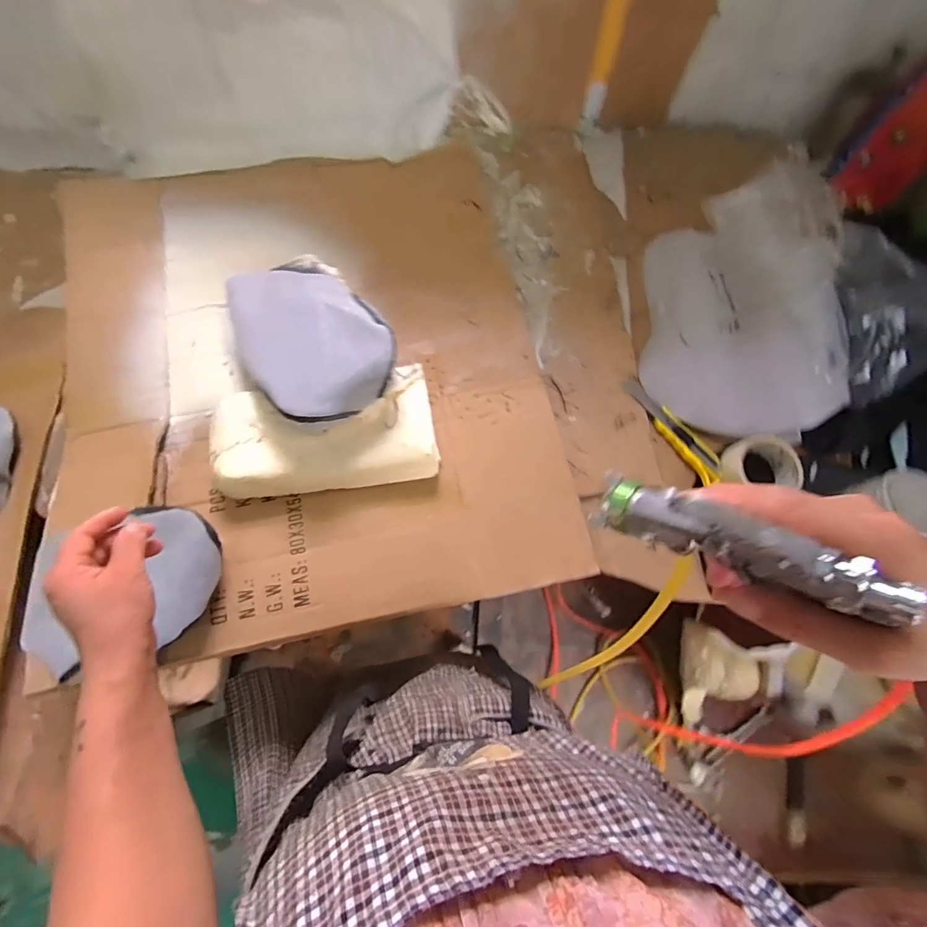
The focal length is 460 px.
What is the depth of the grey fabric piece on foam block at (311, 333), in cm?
60.5
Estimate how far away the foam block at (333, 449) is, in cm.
62.6
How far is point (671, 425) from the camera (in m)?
0.67
